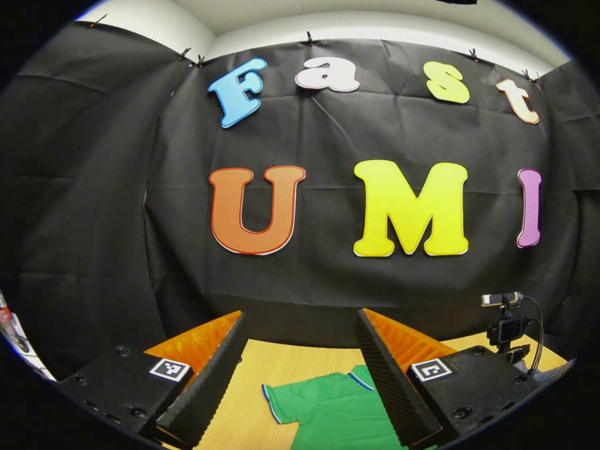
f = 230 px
sensor-to-point at [169, 366] distance ... 0.063 meters
distance from camera to the point at [213, 60] ... 0.798 meters
range to the point at [158, 282] ... 0.657 meters
the point at [258, 78]/the point at [363, 237] closer to camera ... The point at [363, 237]
dist the point at [363, 237] to the point at [169, 366] ... 0.538 meters
the point at [373, 280] depth ... 0.543 meters
3D distance between the point at [158, 282] and the point at [258, 78] ... 0.959 meters
the point at [459, 165] → the point at [373, 280] length ... 0.446 meters
